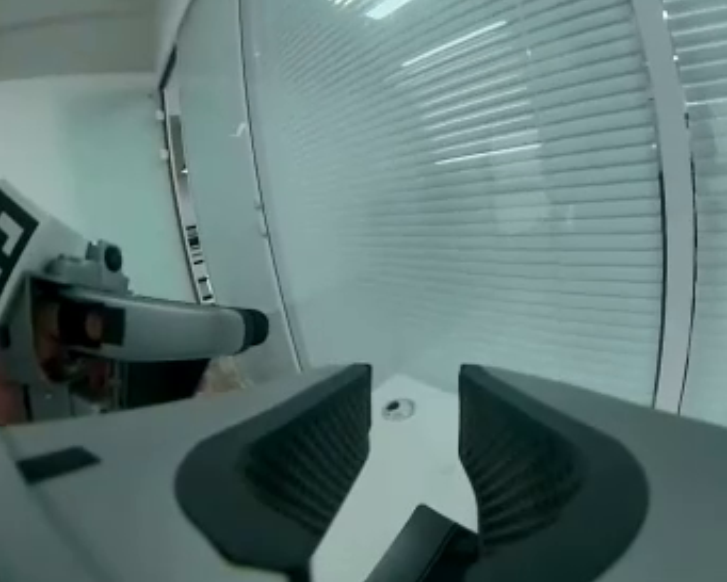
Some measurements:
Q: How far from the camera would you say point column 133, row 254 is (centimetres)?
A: 253.4 centimetres.
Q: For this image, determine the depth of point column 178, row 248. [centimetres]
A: 270.7 centimetres.
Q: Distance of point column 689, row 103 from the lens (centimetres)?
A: 20.9 centimetres.
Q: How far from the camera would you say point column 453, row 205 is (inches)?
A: 20.9 inches.
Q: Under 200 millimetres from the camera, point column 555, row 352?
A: No.
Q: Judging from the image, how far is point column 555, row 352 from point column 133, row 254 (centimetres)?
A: 307.7 centimetres.
